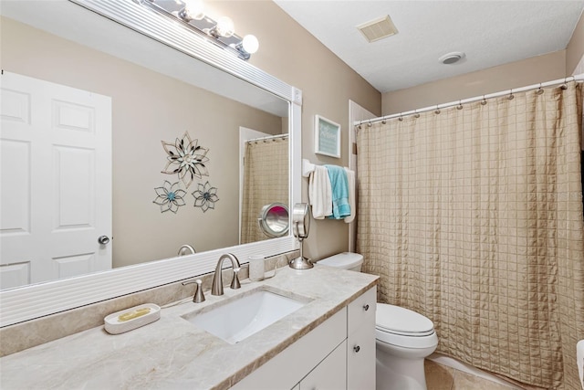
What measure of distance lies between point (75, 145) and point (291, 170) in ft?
3.48

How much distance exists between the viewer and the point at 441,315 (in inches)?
76.6

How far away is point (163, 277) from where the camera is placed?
3.29 feet

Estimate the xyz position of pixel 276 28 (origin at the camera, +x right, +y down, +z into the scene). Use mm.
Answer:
(-93, -968, 1539)

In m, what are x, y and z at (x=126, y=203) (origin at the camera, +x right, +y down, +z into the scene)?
(-0.58, 0.03, 0.92)

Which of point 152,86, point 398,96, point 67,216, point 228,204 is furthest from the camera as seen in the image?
point 398,96

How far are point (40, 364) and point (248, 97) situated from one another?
4.11 feet

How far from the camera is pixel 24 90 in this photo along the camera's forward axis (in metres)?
0.72

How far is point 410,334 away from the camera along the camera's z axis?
1.50 meters

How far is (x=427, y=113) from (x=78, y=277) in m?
2.28

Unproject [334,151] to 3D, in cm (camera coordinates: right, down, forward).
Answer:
(33, -34, 205)

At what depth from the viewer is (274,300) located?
117 cm

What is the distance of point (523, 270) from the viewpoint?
166cm

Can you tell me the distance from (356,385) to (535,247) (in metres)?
1.40

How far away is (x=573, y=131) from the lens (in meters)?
1.50

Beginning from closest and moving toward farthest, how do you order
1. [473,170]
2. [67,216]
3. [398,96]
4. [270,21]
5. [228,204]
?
[67,216] → [228,204] → [270,21] → [473,170] → [398,96]

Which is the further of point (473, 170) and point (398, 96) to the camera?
point (398, 96)

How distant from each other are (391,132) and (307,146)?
0.86 metres

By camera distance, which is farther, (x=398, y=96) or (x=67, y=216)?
(x=398, y=96)

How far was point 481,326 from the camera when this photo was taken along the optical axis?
1793mm

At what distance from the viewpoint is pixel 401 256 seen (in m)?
2.12

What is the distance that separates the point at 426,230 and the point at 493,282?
0.51 m
